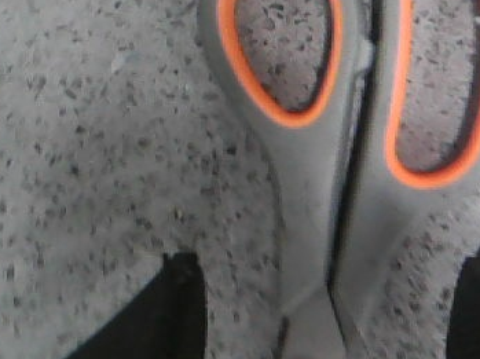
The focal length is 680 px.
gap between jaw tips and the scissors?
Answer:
Roughly 51 millimeters.
